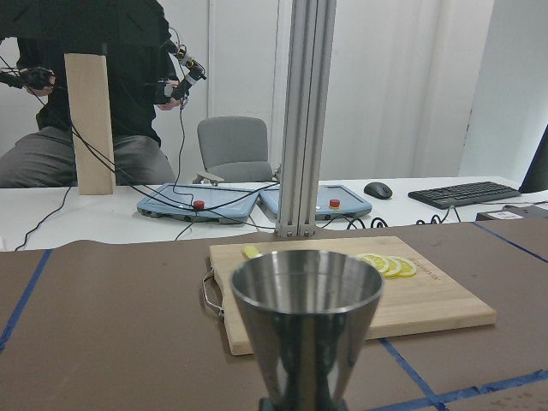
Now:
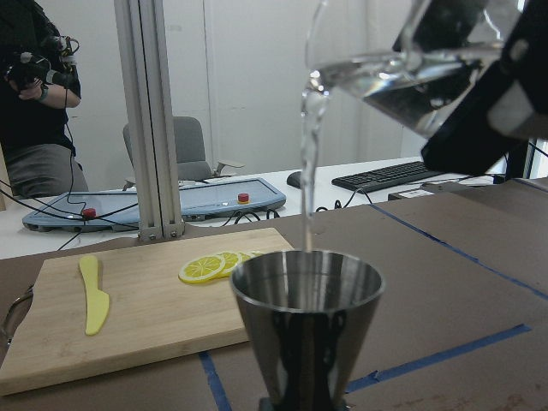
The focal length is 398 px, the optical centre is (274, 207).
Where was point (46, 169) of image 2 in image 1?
[142, 159]
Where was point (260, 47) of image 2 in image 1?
hidden
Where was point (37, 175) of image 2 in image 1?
[133, 163]
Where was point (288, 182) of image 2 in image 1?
[366, 192]
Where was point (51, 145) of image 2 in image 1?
[144, 136]
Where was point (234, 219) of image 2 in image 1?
[326, 223]
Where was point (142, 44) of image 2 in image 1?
[311, 66]
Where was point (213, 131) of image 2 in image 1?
[273, 133]
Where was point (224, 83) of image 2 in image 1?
hidden
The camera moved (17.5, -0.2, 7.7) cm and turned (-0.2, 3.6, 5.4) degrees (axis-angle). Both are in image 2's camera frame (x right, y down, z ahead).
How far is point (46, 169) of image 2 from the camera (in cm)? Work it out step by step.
Same point in image 1: (142, 159)
Lens distortion: small
With the camera's turn undone = (142, 159) rotated by (0.2, -3.6, -5.4) degrees = (109, 171)
Shift in x = 109 − 46 = 63 px
Pixels from centre = 109 − 274 = -165 px
Depth = (focal length × move right − pixels from centre × move ahead) ÷ shift = (398 × 17.5 − (-165) × 7.7) ÷ 63 = (6965 − (-1270.5)) ÷ 63 = 8235.5 ÷ 63 = 130.7 cm
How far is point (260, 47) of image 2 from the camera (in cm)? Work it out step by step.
Same point in image 1: hidden, so can't triangulate
Depth by eye ≈ 253.0 cm
